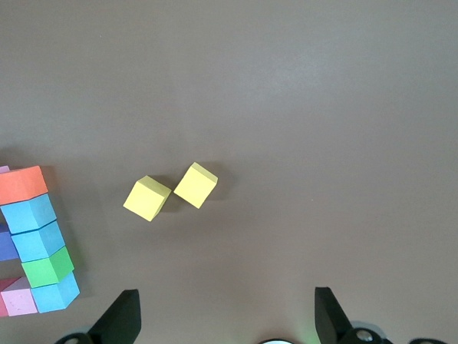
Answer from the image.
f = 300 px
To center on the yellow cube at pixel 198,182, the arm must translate left.
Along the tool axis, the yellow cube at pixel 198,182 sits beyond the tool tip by 42 cm.
